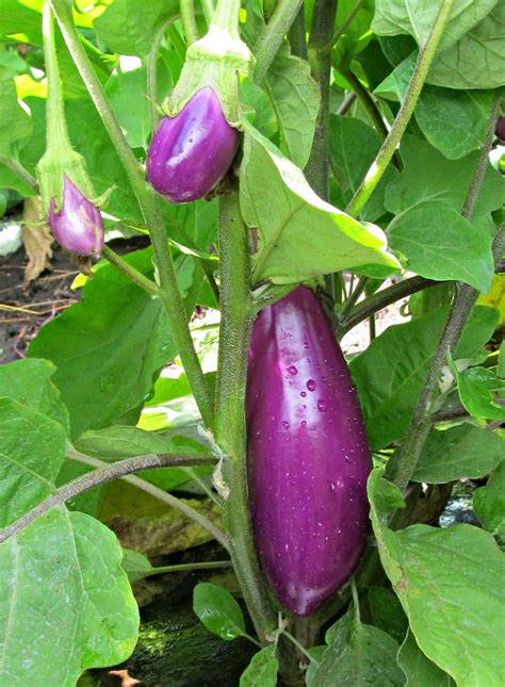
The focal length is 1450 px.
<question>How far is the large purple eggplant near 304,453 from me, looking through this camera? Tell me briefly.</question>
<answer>Roughly 84.2 cm.</answer>
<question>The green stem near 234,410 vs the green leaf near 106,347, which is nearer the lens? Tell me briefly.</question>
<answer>Looks like the green stem.</answer>
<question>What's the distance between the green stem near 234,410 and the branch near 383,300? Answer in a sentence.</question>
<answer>My estimate is 16.1 cm.</answer>
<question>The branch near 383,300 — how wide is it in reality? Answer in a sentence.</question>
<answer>I'd estimate 1.1 cm.</answer>
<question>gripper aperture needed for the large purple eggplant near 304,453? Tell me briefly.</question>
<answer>roughly 7.0 cm</answer>
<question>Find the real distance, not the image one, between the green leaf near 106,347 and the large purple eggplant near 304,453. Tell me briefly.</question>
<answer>Looks like 24.6 cm.</answer>
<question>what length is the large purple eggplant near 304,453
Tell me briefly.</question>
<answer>About 18.6 cm, I think.</answer>
